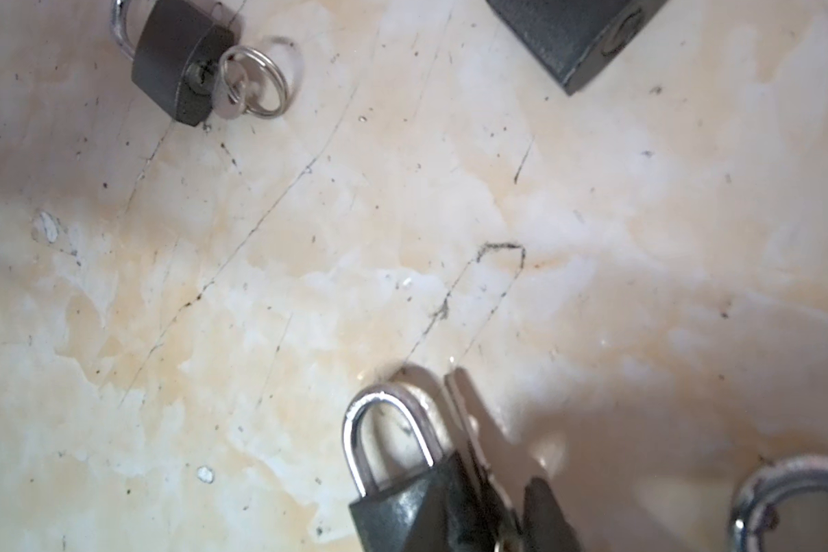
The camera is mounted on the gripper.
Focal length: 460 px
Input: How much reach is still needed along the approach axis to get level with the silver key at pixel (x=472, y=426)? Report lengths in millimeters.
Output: That'd be 21 mm.
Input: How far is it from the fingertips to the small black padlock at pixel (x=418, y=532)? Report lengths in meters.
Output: I estimate 0.019 m.
